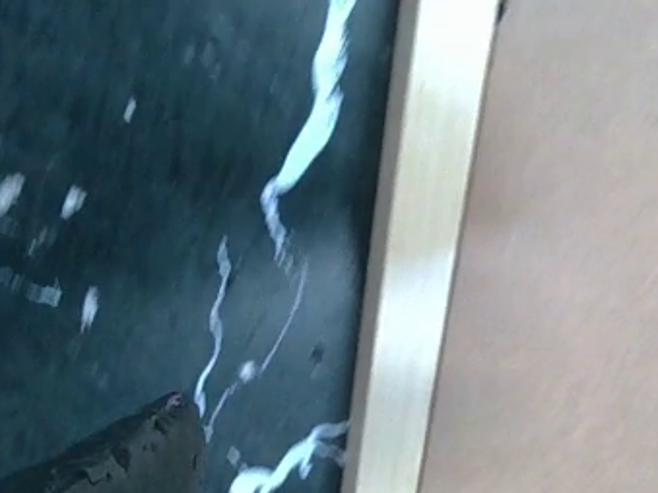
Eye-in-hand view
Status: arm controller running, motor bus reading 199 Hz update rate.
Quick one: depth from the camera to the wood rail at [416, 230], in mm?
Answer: 183
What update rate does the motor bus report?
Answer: The motor bus reports an update rate of 199 Hz.
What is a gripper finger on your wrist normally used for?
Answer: Grasping and holding objects
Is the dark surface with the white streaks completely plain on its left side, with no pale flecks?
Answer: No, there are several pale flecks on the left side of the dark surface.
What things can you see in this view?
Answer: A dark marbled surface, a light strip, a tan surface and a dark gripper tip
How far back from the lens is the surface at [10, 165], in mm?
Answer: 176
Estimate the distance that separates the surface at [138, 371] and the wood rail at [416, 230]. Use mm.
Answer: 70
